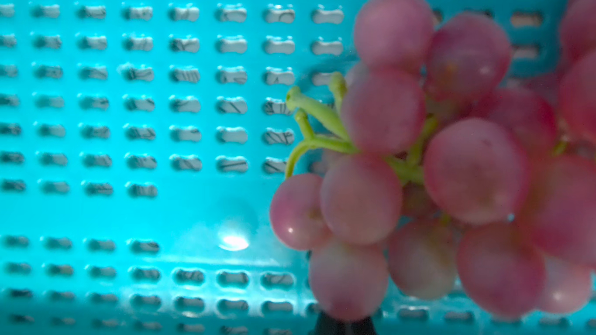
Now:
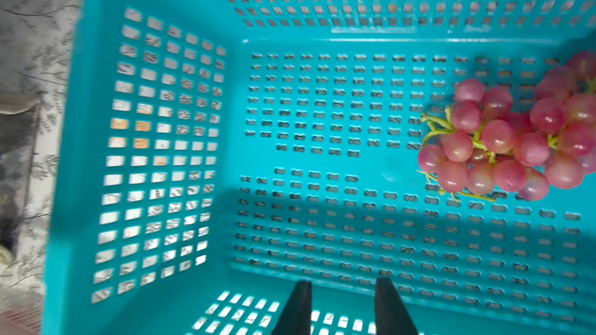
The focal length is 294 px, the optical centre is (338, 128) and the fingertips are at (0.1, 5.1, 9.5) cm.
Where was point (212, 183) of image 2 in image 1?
out of view
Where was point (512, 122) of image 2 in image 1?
[509, 120]
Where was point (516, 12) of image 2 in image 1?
out of view
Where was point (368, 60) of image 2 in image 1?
out of view
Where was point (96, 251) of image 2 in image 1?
out of view
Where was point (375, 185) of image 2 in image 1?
[199, 258]
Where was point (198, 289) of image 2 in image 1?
out of view
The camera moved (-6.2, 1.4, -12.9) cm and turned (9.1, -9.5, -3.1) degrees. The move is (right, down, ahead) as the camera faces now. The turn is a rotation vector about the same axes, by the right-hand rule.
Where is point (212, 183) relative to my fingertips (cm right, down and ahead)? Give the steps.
Match in image 1: out of view, so can't triangulate
Estimated depth ≈ 24.5 cm
Right of the camera ≈ -10.5 cm
Down from the camera ≈ 4.3 cm
From the fingertips = (right, down, depth) - fingertips = (-10.5, 4.3, 24.5) - (0.1, 5.1, 9.5) = (-10.6, -0.8, 15.0) cm
If I closed now, would that point be between the fingertips? no
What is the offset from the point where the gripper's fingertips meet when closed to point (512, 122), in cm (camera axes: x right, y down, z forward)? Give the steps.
Match in image 1: (509, 120)
Lens distortion: small
With the camera's turn undone = (509, 120) rotated by (-9.1, 9.5, 3.1) degrees = (583, 181)
Parallax in x = 583 - 512 = 71 px
Pixels from centre = 583 - 338 = 245 px
Depth = (focal length * move right - pixels from centre * move ahead) / parallax = (294 * (-6.2) - 245 * (-12.9)) / 71 = (-1822.8 - (-3160.5)) / 71 = 1337.7 / 71 = 18.8 cm
Right of the camera = (x - centre x) * depth / focal length = (512 - 338) * 18.8 / 294 = 11.1 cm
Down from the camera = (y - centre y) * depth / focal length = (122 - 128) * 18.8 / 294 = -0.4 cm
From the fingertips = (right, down, depth) - fingertips = (11.1, -0.4, 18.8) - (0.1, 5.1, 9.5) = (11.0, -5.5, 9.3) cm
If I closed now, would that point be between the fingertips? no
